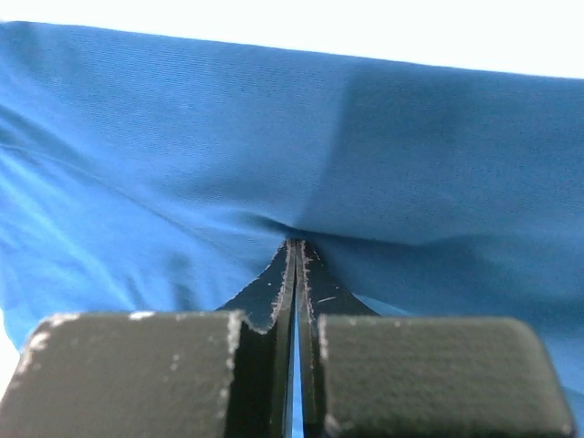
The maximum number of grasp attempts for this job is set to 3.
Measure the straight-line distance from the point at (x=340, y=108) to the cloth located at (x=182, y=155). Round it. Tell me briefly.
The distance is about 9 centimetres.
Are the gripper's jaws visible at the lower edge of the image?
Yes, they are visible.
is the camera less than 30 centimetres away from the point at (x=184, y=134)
True or false?
true
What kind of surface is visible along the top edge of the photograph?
A plain, bright white surface is visible along the top edge.
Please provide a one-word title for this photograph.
Fabric
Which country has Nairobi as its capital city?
Kenya
what depth is the cloth located at (x=182, y=155) at
Round it. Tell me briefly.
It's roughly 20 centimetres from the lens.
Guess how far the point at (x=222, y=117) is from the lens. Round it. Tell me briefly.
The camera is 18 centimetres from the point at (x=222, y=117).
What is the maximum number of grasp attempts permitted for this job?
The maximum number of grasp attempts permitted is 3.
